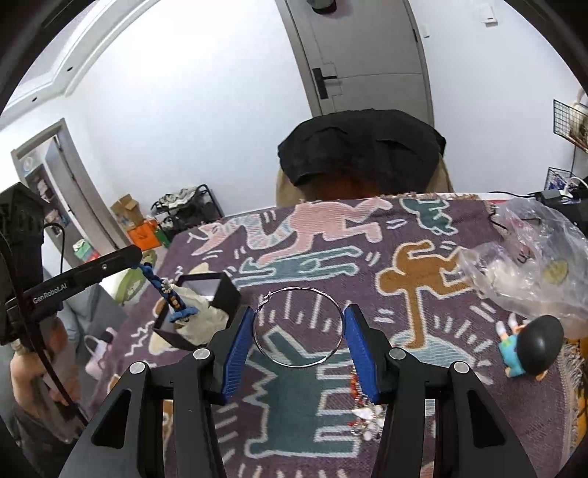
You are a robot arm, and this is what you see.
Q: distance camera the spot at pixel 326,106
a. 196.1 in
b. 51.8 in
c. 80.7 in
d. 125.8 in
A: b.
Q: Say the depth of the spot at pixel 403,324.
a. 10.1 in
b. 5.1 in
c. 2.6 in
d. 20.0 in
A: a.
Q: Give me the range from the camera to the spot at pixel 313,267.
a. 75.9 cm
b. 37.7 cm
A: b.
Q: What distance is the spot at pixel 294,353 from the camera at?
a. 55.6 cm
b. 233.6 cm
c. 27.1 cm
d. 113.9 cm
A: c.
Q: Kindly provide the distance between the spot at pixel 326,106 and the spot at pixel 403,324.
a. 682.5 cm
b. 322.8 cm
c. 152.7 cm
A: c.
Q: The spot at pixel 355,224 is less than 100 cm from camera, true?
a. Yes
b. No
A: a.
